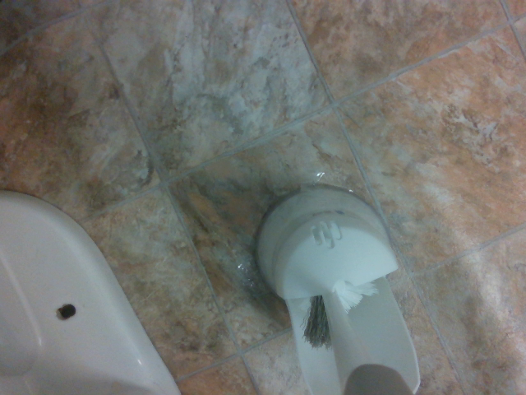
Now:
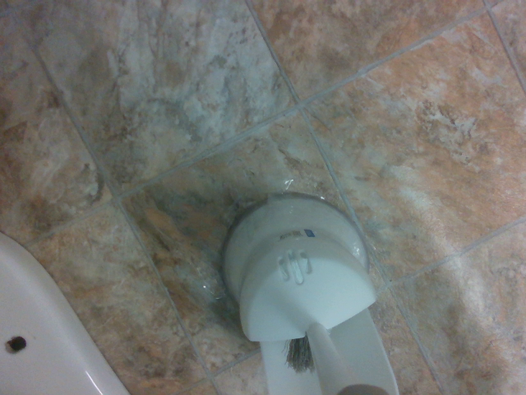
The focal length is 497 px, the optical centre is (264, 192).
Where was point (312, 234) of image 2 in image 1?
[342, 213]
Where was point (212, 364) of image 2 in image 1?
[243, 340]
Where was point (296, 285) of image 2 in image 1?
[327, 249]
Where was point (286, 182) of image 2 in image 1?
[318, 174]
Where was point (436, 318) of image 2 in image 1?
[455, 308]
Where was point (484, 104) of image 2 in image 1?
[505, 110]
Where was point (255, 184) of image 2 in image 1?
[289, 175]
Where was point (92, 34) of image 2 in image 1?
[151, 35]
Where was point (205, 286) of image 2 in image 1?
[239, 267]
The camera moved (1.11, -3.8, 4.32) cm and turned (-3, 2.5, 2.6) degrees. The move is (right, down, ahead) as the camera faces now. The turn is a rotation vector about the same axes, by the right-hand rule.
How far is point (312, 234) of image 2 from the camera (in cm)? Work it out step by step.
Match in image 1: (342, 213)
Lens distortion: small
Without the rotation = (342, 213) rotated by (3, -2.5, -2.6) degrees = (320, 184)
Disparity in y = 184 - 234 = -50 px
Pixels from centre = 184 - 192 = -8 px
Depth = (focal length * move down - pixels from centre * move ahead) / disparity = (497 * (-3.8) - (-8) * 4.32) / (-50) = (-1888.6 - (-34.56)) / (-50) = -1854.04 / (-50) = 37.1 cm
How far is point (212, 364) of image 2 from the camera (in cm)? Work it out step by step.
Match in image 1: (243, 340)
Lens distortion: small
Without the rotation = (243, 340) rotated by (3, -2.5, -2.6) degrees = (228, 314)
Disparity in y = 314 - 364 = -50 px
Pixels from centre = 314 - 192 = 122 px
Depth = (focal length * move down - pixels from centre * move ahead) / disparity = (497 * (-3.8) - 122 * 4.32) / (-50) = (-1888.6 - 527.04) / (-50) = -2415.64 / (-50) = 48.3 cm
